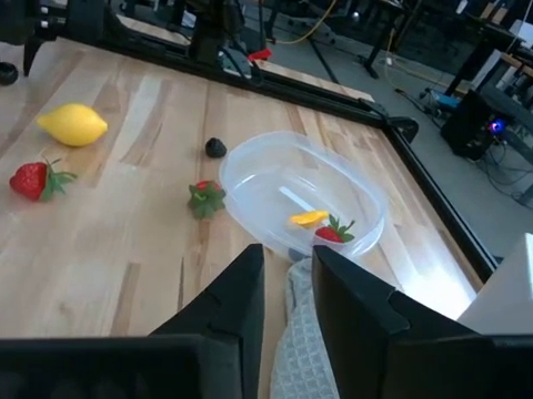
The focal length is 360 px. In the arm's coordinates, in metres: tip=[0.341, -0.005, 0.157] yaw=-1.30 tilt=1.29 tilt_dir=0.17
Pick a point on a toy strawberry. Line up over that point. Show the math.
Toy strawberry: at (205, 192)
Where the gripper would land: below the image
Error right in the image: about -0.024 m
Error up in the image: about 0.202 m
Image right, in the arm's axes = (cos(yaw), sin(yaw)) = (cos(-1.30), sin(-1.30)) = (0.267, -0.964)
Image up, in the arm's axes = (-sin(yaw), cos(yaw)) = (0.964, 0.267)
Move = error right * image right + error up * image up = -0.024 * (0.267, -0.964) + 0.202 * (0.964, 0.267) = (0.188, 0.077) m
Target = tip + move = (0.341, -0.005) + (0.188, 0.077) = (0.529, 0.072) m
Distance to move = sqrt(0.188^2 + 0.077^2) = 0.203 m
Lined up to begin with (within 0.02 m)? 0.203 >= 0.02, so no
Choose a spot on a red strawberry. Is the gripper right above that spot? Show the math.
Red strawberry: at (36, 182)
Where the gripper would land: below the image
Error right in the image: about -0.159 m
Error up in the image: about 0.164 m
Image right, in the arm's axes = (cos(yaw), sin(yaw)) = (cos(-1.30), sin(-1.30)) = (0.267, -0.964)
Image up, in the arm's axes = (-sin(yaw), cos(yaw)) = (0.964, 0.267)
Move = error right * image right + error up * image up = -0.159 * (0.267, -0.964) + 0.164 * (0.964, 0.267) = (0.116, 0.197) m
Target = tip + move = (0.341, -0.005) + (0.116, 0.197) = (0.457, 0.192) m
Distance to move = sqrt(0.116^2 + 0.197^2) = 0.229 m
Lined up (within 0.02 m)? 0.229 >= 0.02, so no
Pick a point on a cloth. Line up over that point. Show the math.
Cloth: at (302, 372)
Where the gripper would land: below the image
Error right in the image: about 0.056 m
Error up in the image: about 0.035 m
Image right, in the arm's axes = (cos(yaw), sin(yaw)) = (cos(-1.30), sin(-1.30)) = (0.267, -0.964)
Image up, in the arm's axes = (-sin(yaw), cos(yaw)) = (0.964, 0.267)
Move = error right * image right + error up * image up = 0.056 * (0.267, -0.964) + 0.035 * (0.964, 0.267) = (0.049, -0.045) m
Target = tip + move = (0.341, -0.005) + (0.049, -0.045) = (0.390, -0.050) m
Distance to move = sqrt(0.049^2 + (-0.045)^2) = 0.067 m
Lined up to begin with (within 0.02 m)? 0.067 >= 0.02, so no
